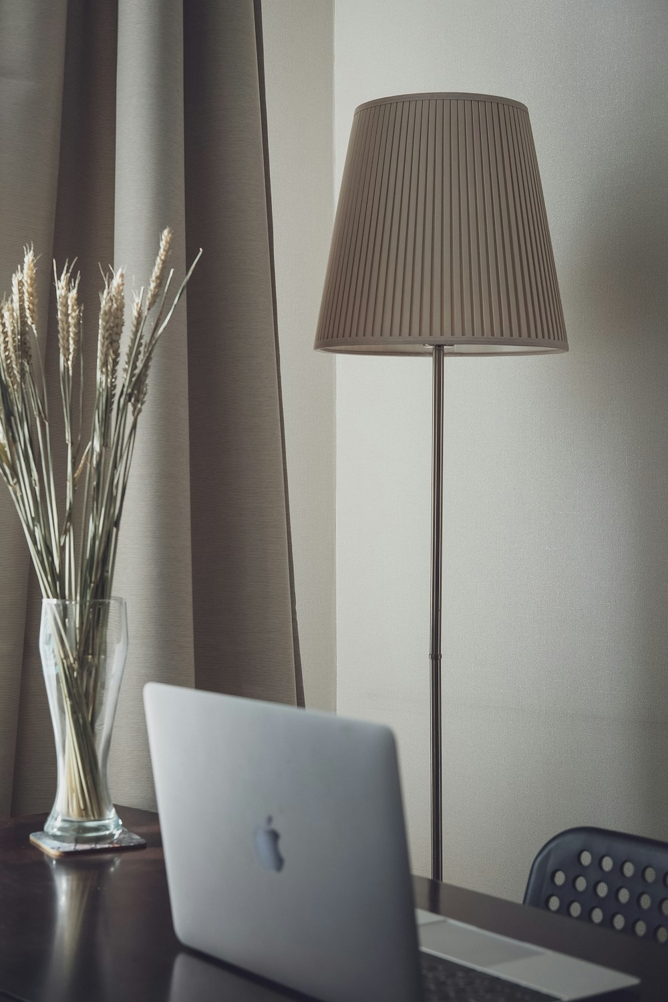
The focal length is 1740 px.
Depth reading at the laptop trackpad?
157 cm
